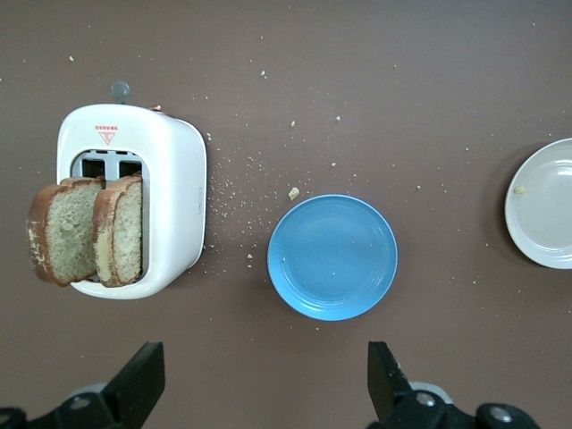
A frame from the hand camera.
- Forward distance along the tool axis, fingertips to the blue plate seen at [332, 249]?
[A] 148.2 cm
[B] 37.7 cm
[C] 74.8 cm
- B
- In image terms, is the blue plate left of the end effector?
[A] No
[B] Yes
- A
- So is the white toaster left of the fingers, or right of them?
[A] right
[B] left
- B
- Going 50 cm along the direction the fingers point: short of the white toaster still?
[A] No
[B] Yes
- A
